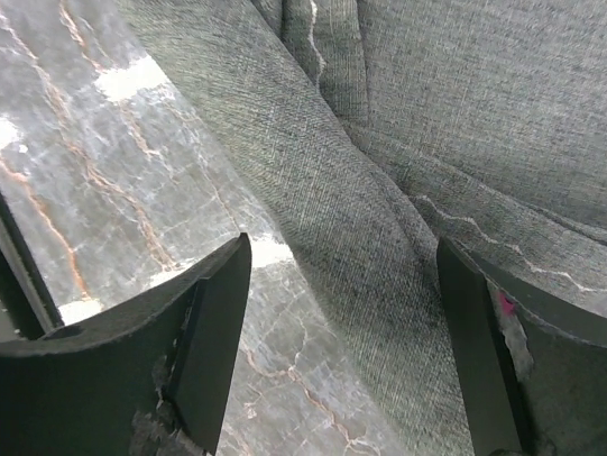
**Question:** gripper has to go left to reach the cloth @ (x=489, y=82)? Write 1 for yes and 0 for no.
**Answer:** 0

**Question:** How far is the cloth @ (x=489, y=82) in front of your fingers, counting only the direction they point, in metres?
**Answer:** Approx. 0.083 m.

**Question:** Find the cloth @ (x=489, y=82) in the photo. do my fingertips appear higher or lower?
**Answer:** Lower.

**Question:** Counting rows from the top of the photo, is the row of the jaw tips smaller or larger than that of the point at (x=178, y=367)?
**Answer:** Smaller.

